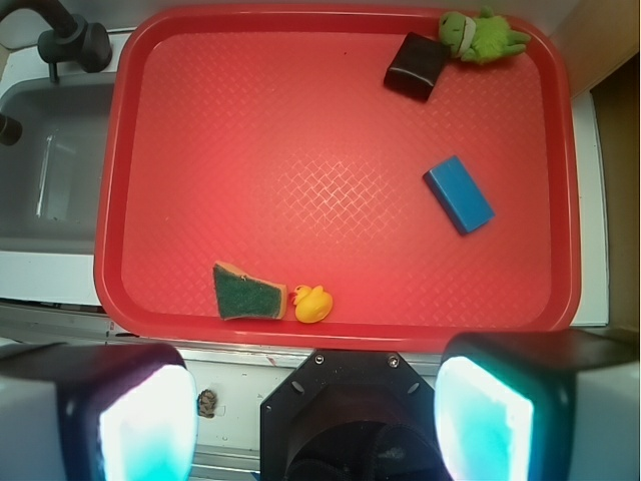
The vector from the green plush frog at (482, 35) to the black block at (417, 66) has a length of 63 millimeters.
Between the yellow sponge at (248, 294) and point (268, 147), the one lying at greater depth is point (268, 147).
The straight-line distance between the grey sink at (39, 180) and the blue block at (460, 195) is 400 millimeters.
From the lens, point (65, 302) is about 300 millimeters away.
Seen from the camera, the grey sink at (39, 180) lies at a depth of 314 millimeters.
